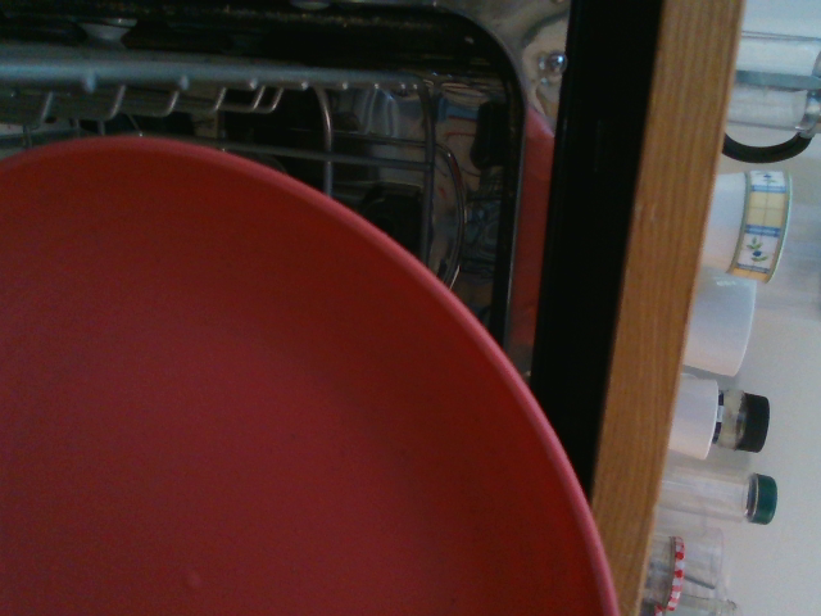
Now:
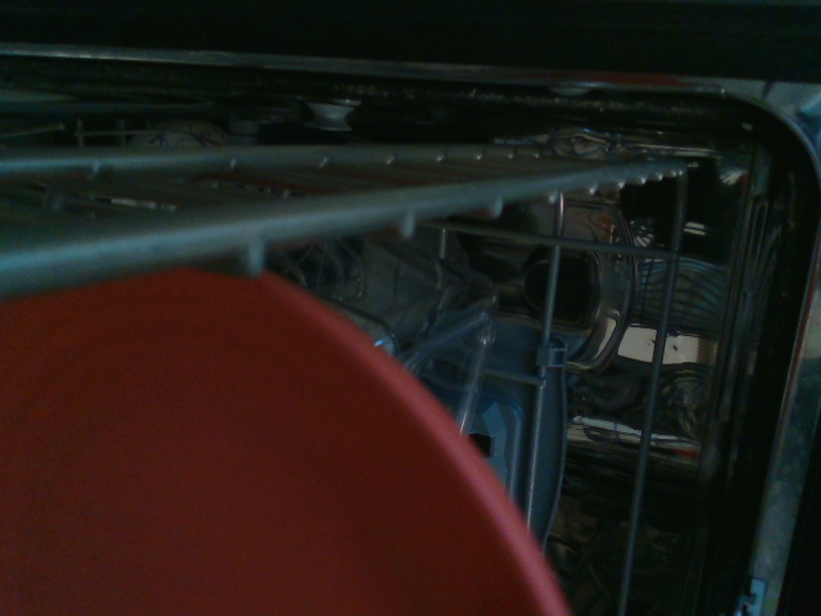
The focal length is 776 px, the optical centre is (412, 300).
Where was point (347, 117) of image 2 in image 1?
[122, 38]
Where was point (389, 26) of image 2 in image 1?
out of view
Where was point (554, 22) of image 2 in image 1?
out of view
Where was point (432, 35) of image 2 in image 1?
out of view
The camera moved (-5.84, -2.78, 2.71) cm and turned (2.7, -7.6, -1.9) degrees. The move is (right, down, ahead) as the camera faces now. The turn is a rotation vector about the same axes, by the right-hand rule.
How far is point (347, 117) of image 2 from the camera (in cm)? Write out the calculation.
Match in image 1: (122, 38)
Lens distortion: small
Without the rotation = (122, 38) rotated by (-2.7, 7.6, 1.9) degrees = (245, 80)
Parallax in x = 245 - 347 = -102 px
Pixels from centre = 245 - 412 = -167 px
Depth = (focal length * move right - pixels from centre * move ahead) / parallax = (776 * (-5.84) - (-167) * 2.71) / (-102) = (-4531.84 - (-452.57)) / (-102) = -4079.27 / (-102) = 40.0 cm
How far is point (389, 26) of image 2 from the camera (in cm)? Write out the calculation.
Match in image 1: out of view, so can't triangulate
Depth ~ 32.6 cm
